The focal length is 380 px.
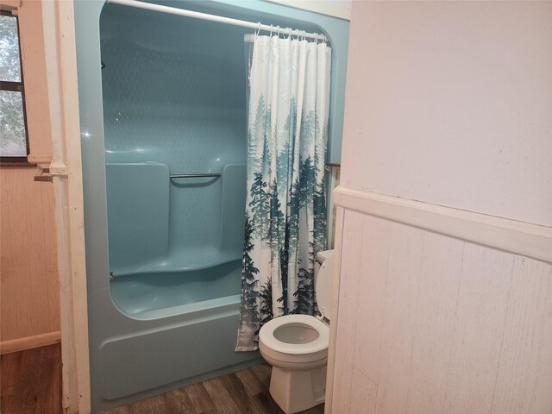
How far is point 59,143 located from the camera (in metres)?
1.60

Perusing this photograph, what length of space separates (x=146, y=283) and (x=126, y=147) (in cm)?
95

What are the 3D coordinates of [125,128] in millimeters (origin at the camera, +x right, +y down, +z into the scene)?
(-1032, -541, 2576)

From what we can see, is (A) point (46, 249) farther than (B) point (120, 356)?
Yes

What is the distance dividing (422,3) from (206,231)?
2.43 metres

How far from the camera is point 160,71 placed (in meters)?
2.62

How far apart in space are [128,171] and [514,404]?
2411 millimetres

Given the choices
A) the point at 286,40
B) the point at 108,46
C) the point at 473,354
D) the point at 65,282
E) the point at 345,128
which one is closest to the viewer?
the point at 473,354

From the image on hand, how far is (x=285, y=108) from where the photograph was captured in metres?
2.06

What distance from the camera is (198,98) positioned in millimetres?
2775

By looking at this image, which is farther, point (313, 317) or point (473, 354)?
point (313, 317)

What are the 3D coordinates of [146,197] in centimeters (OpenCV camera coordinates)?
(-90, -7, 260)

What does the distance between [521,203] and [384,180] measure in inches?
11.4

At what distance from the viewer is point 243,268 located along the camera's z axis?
2.13 meters

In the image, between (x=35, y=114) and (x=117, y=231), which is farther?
(x=117, y=231)

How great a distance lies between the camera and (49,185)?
2.17 metres

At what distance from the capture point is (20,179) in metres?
2.10

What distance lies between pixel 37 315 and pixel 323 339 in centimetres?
174

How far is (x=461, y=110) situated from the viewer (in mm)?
667

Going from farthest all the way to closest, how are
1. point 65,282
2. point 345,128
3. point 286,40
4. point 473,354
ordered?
point 286,40, point 65,282, point 345,128, point 473,354

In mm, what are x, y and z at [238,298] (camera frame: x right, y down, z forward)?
(-216, 529, 2164)

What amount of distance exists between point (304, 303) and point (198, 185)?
1199mm

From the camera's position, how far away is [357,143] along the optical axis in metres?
0.89
